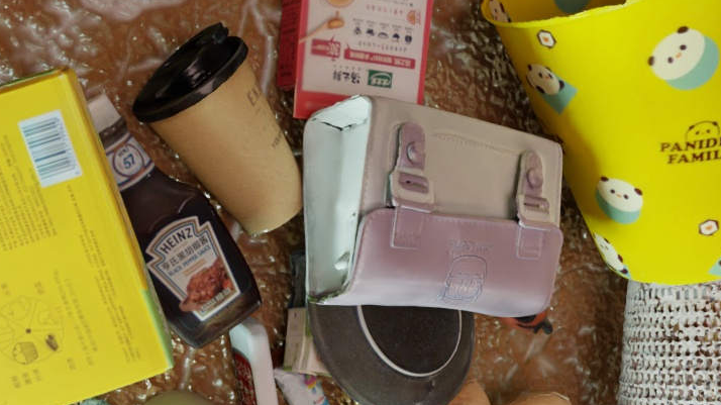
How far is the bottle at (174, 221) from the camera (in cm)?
68.1
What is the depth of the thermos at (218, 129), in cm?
67.1
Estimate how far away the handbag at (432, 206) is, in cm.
69.3
